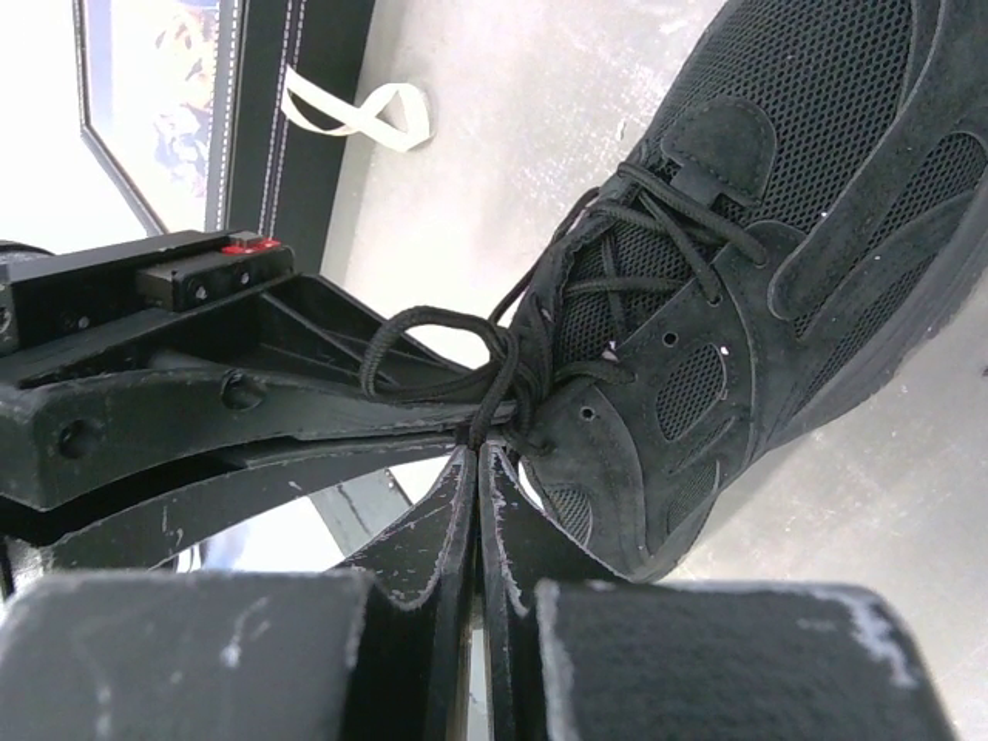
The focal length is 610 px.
<question>Test item: indicate whether the shoe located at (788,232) is located left or right of the gripper.</question>
<answer>Going by the photo, right.</answer>
<question>How far in the gripper's pointing direction does the shoe lie beyond the fingertips (cm)? A rough figure will do.</question>
<answer>5 centimetres in the pointing direction.</answer>
